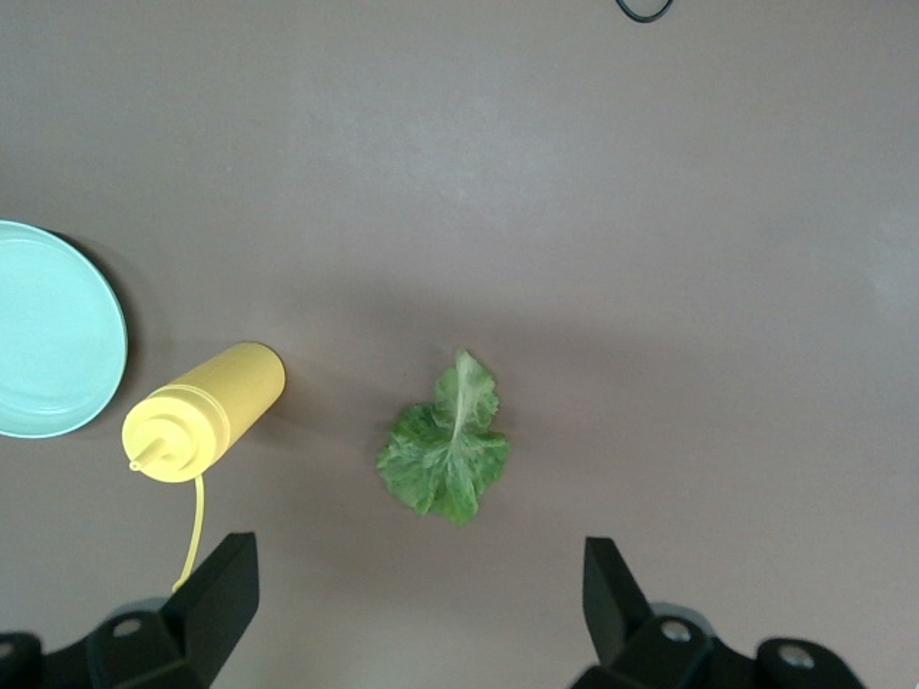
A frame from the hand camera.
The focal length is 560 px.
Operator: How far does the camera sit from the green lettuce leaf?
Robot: By my estimate, the green lettuce leaf is 520 mm from the camera.
